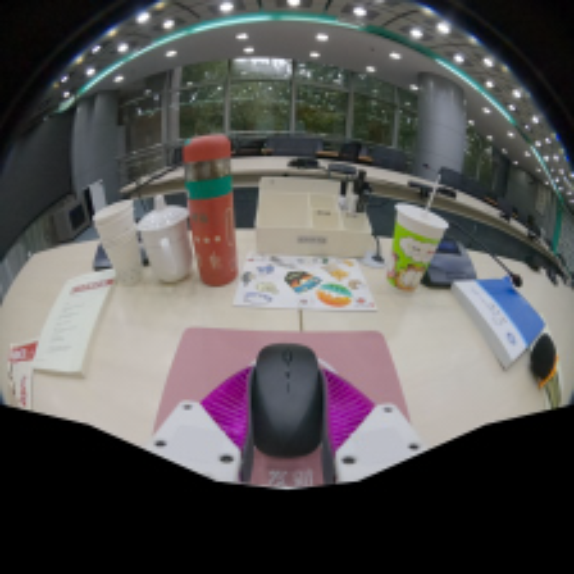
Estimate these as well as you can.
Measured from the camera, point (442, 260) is 0.373 m away.
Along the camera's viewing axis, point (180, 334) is 0.264 m out.
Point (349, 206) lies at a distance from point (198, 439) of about 0.453 m.
